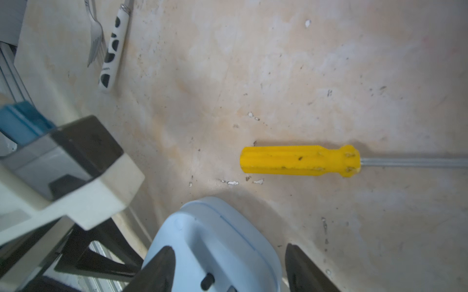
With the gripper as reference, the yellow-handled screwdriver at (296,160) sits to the right.
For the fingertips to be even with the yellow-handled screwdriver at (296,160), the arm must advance 0.025 meters.
